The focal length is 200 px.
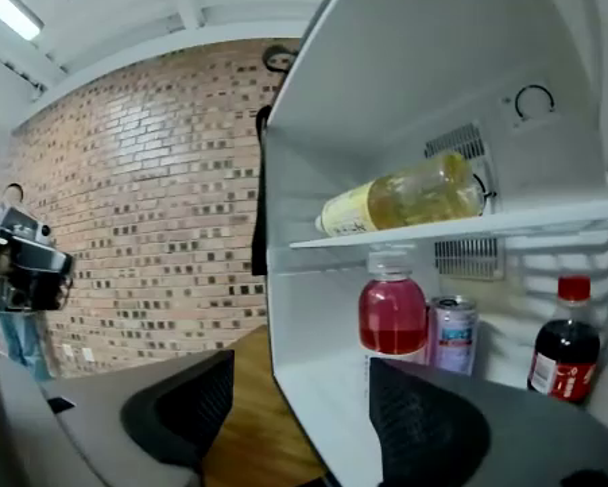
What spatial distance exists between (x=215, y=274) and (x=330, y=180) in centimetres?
87.7

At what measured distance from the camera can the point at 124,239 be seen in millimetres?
960

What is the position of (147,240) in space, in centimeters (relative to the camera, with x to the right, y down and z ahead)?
(-86.6, -2.8, 97.7)

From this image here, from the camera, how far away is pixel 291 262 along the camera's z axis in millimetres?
320

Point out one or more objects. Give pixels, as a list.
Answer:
- red drink bottle [392,312]
- can [454,331]
- dark cola bottle [568,343]

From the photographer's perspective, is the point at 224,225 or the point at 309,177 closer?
the point at 309,177

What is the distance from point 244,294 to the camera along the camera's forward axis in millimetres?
1019

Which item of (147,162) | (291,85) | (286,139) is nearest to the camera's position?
(291,85)

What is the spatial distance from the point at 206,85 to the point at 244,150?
1.763ft

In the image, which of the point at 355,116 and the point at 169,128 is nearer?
the point at 355,116

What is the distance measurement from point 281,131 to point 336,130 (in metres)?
0.086

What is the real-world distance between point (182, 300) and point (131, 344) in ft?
1.670

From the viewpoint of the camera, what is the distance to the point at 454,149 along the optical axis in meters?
0.218

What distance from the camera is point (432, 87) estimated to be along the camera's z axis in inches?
7.15

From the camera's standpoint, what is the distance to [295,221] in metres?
0.324

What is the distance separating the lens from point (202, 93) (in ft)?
3.317

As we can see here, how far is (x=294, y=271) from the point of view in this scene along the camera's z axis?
321 millimetres

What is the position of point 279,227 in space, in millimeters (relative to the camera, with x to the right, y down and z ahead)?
(-38, -25, 316)
